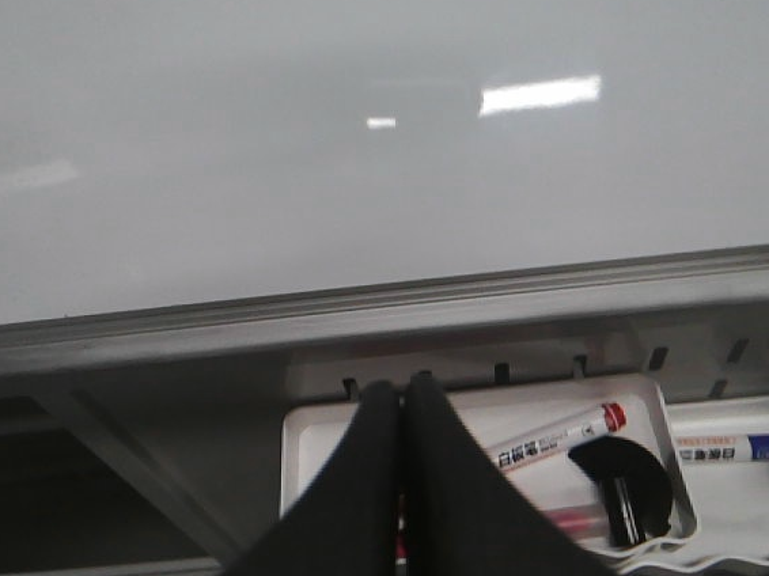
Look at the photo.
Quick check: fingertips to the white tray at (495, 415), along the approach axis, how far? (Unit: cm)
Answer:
About 20.3 cm along the axis.
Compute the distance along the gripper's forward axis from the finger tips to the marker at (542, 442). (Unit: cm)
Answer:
Approximately 18.7 cm.
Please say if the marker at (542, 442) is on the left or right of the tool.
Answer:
Right, that's it.
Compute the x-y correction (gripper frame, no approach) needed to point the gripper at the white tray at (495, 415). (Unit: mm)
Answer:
Move the gripper 51 mm right and 138 mm down.
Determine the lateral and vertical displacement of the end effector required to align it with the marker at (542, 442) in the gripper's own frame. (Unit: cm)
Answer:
The alignment correction needed for the marker at (542, 442) in gripper coordinates is 7.3 cm right and 14.3 cm down.
